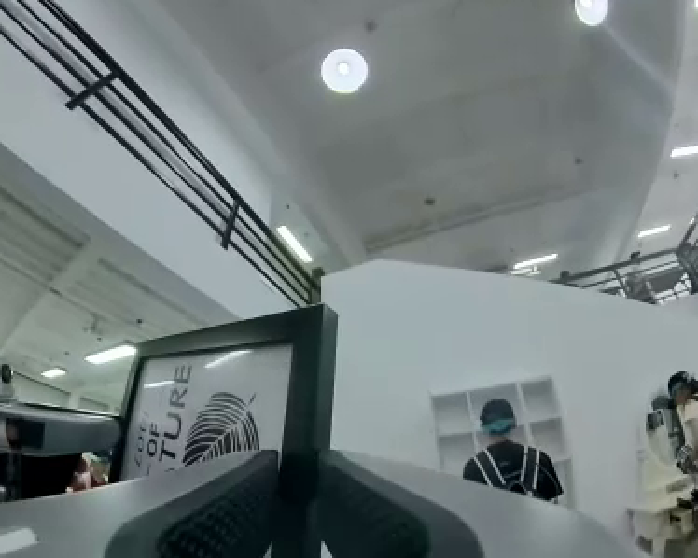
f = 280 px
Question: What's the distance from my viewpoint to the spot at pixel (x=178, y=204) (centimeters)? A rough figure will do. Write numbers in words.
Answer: one hundred fifty-eight centimetres

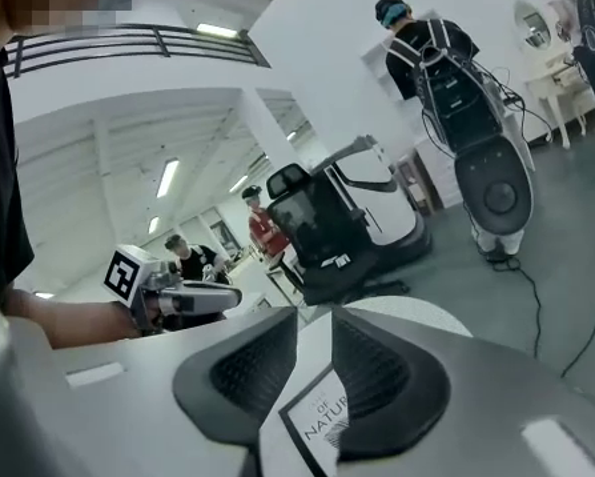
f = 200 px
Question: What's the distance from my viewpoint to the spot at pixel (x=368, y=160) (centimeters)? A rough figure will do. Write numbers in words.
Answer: one hundred thirty-five centimetres

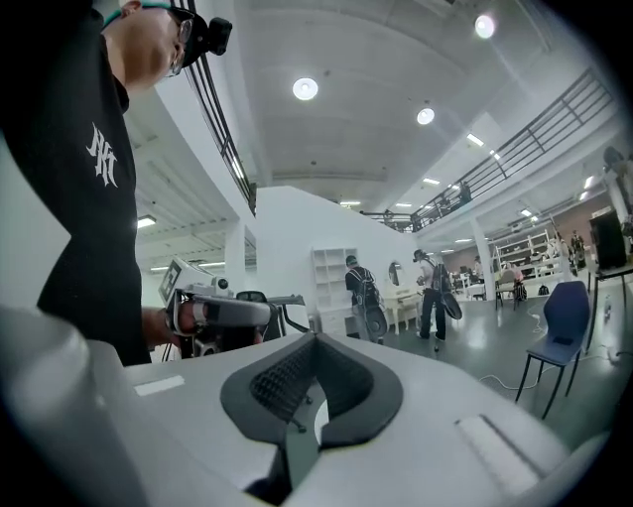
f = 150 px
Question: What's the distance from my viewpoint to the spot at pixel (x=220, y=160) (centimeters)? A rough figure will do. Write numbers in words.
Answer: one hundred forty-four centimetres

